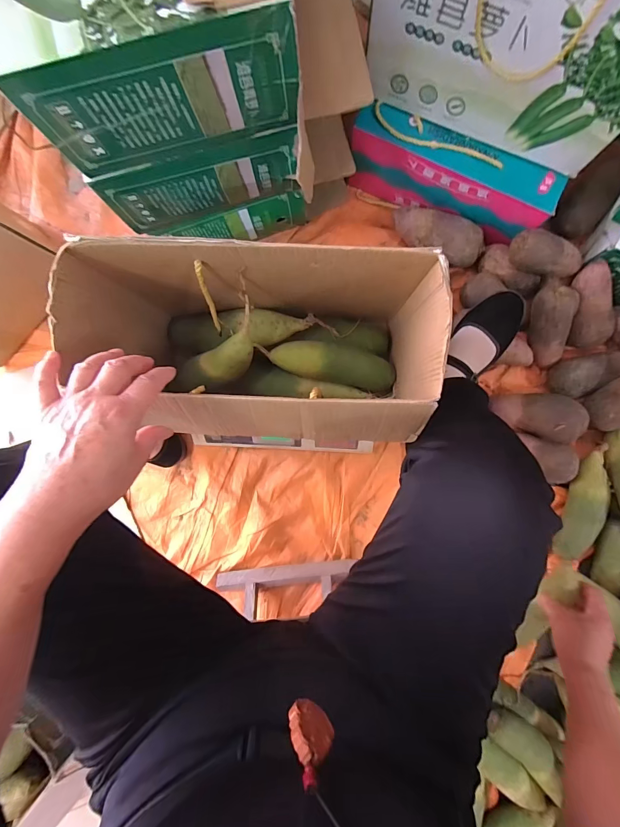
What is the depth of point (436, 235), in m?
0.619
